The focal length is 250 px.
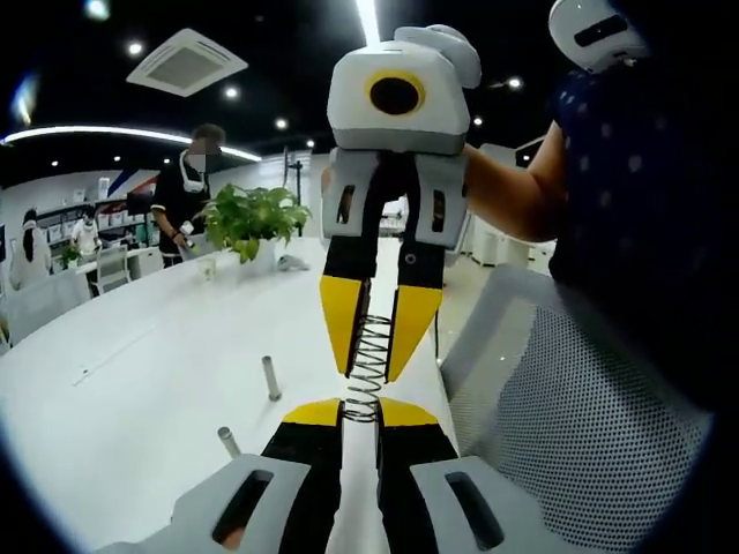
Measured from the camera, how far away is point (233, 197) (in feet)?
2.21

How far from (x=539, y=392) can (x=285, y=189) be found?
0.86m

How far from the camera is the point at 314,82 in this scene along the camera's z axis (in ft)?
7.69

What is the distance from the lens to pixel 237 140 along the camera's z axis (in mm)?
3676

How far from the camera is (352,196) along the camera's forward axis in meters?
0.13

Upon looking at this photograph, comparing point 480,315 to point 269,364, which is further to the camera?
point 480,315

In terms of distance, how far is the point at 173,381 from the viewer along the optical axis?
251 millimetres

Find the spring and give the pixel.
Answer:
[367,367]

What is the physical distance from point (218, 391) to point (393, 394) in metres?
0.22

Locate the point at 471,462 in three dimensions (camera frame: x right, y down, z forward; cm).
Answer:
(3.0, 5.0, 5.1)

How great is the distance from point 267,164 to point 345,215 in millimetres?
5640

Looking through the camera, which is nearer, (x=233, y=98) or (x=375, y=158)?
(x=375, y=158)

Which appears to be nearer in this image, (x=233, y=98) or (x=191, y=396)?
(x=191, y=396)

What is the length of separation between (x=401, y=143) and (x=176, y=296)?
0.77 m

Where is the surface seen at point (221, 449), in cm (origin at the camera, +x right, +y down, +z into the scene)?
(-14.4, 16.3, 17.2)

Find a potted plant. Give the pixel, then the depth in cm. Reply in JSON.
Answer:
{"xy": [248, 219], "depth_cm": 69.7}

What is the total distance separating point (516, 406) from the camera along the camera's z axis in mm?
182

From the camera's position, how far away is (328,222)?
0.13 metres

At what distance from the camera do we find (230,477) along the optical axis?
4.3 cm
